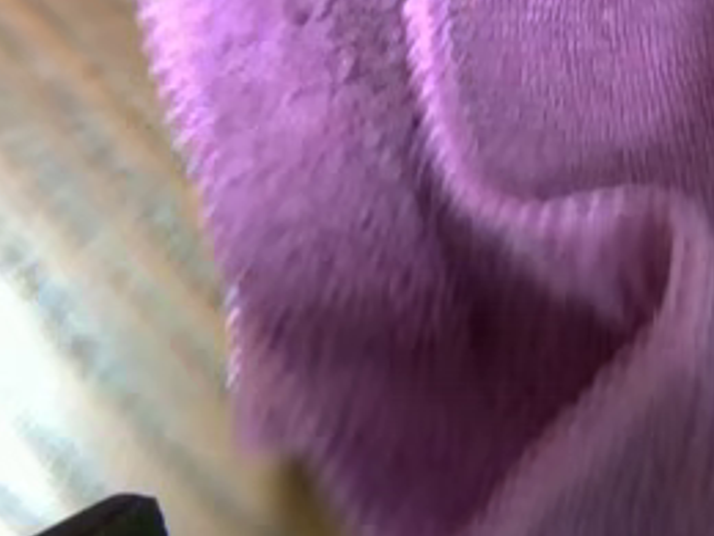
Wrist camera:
the spot at (355, 155) depth value (cm) ... 13.2
Euclidean the spot at (622, 210)–the spot at (157, 136) (cm) ... 6.7
camera-to-spot at (116, 72) distance (cm) ... 13.0
estimated depth of the spot at (182, 240) (cm) ... 13.4
distance from camera to the spot at (157, 136) (cm) ... 13.2
